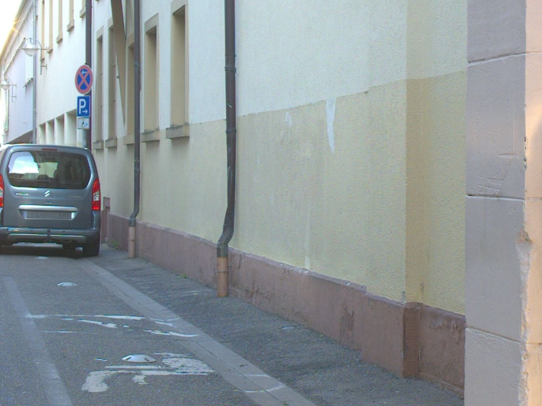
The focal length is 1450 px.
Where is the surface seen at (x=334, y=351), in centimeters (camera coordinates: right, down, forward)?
(44, 102, 1007)

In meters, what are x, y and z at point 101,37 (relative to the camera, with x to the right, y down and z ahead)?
(-3.47, -3.38, 29.77)

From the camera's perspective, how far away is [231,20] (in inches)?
604

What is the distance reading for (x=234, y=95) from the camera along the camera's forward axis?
49.5 ft

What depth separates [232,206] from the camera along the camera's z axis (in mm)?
15251

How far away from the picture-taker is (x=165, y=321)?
42.0ft

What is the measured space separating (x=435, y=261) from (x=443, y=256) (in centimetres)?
17

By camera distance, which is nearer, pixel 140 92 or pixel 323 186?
pixel 323 186

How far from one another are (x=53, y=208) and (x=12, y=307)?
9.41 meters

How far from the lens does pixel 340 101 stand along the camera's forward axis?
10660mm

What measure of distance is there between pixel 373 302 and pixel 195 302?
16.4 feet

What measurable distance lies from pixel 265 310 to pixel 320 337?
86.8 inches

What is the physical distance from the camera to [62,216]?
22786 millimetres

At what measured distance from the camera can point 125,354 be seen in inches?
399

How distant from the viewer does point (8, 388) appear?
27.4ft

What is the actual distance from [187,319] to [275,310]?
78 centimetres

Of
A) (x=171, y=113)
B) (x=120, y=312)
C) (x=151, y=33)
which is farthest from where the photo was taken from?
(x=151, y=33)

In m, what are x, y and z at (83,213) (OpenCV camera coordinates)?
(-2.97, 0.16, 22.95)

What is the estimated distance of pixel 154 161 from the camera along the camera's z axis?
2184cm

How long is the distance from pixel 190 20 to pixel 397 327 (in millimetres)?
10483

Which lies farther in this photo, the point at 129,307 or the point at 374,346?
the point at 129,307

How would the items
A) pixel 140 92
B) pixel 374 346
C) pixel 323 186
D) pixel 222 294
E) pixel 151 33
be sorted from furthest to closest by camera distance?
pixel 140 92, pixel 151 33, pixel 222 294, pixel 323 186, pixel 374 346

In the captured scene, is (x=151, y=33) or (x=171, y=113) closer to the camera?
(x=171, y=113)
